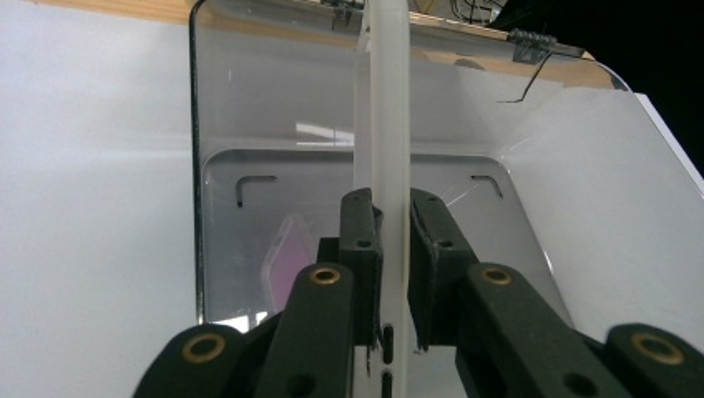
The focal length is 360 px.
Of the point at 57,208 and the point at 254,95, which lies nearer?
the point at 57,208

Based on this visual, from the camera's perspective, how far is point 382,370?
8.2 cm

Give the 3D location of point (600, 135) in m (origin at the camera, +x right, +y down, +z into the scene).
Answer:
(0.150, -0.038, 0.214)

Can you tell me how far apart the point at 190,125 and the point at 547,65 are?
7.99 inches

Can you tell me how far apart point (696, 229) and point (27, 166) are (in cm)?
32.0

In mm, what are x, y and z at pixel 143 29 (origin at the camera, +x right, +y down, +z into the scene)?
(-130, -106, 223)

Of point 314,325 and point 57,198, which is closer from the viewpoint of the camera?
point 314,325

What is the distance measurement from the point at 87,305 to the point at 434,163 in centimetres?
21.3

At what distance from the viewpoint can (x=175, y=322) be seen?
0.157 metres

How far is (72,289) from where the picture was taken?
14.9cm

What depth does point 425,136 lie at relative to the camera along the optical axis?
267mm

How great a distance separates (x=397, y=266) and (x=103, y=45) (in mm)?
222

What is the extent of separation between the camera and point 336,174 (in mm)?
222

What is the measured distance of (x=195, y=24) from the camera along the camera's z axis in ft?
0.387

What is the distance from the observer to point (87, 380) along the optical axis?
13.7 centimetres

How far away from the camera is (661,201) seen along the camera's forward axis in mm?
187

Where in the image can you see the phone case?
(387, 125)

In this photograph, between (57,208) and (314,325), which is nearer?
(314,325)
